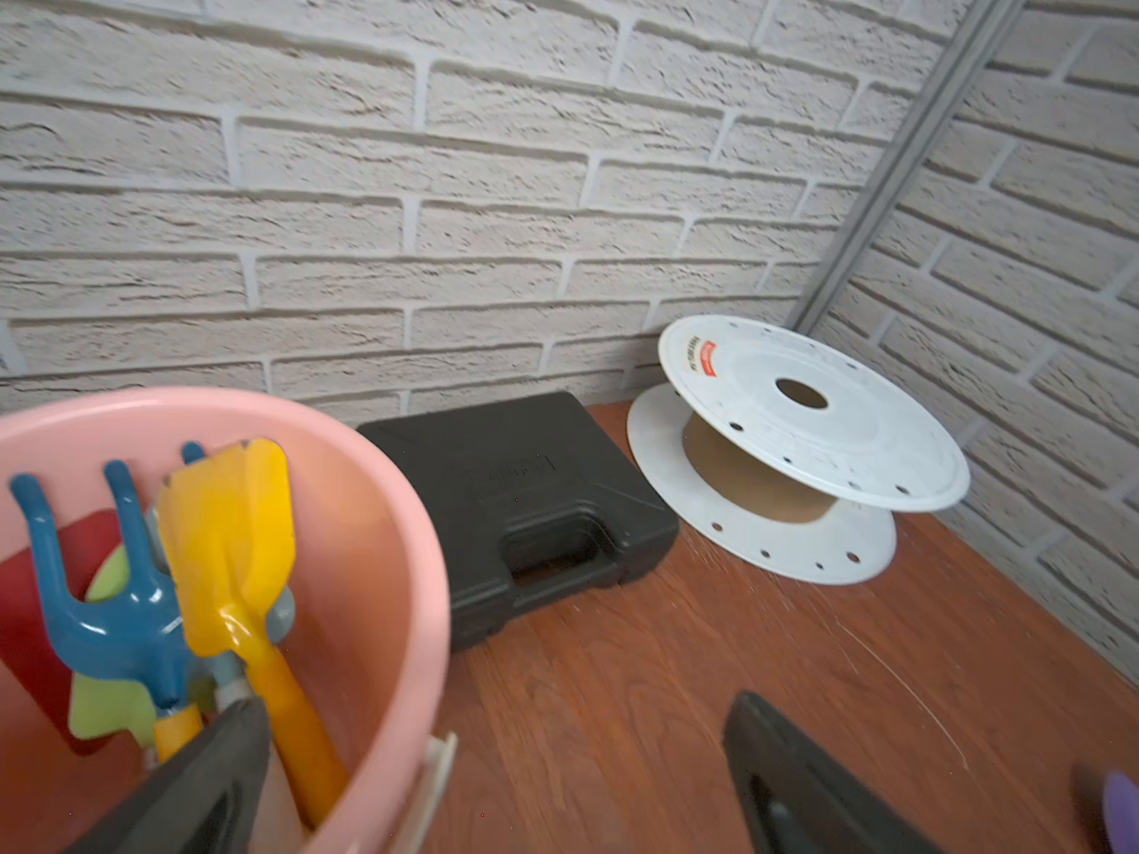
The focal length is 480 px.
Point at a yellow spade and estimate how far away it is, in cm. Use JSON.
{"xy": [227, 535], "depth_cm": 22.1}
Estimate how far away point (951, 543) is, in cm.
52.4
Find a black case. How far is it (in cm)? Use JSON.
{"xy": [549, 517], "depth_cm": 37.0}
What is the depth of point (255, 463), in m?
0.23
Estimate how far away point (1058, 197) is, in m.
0.48
